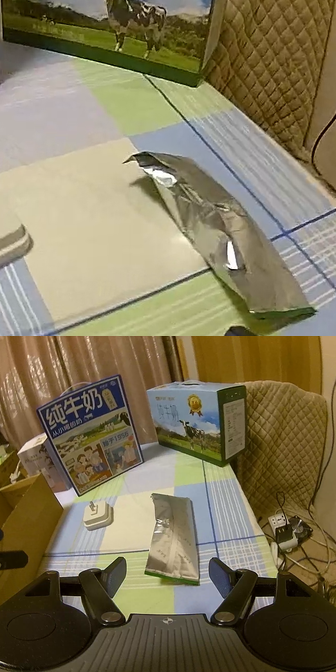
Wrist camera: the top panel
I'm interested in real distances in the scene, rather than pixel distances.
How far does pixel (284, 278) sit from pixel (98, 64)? 37.7 cm
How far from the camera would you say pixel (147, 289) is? 35.7 cm
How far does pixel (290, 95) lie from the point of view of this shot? 97.8 cm
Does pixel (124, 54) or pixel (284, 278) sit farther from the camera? pixel (124, 54)
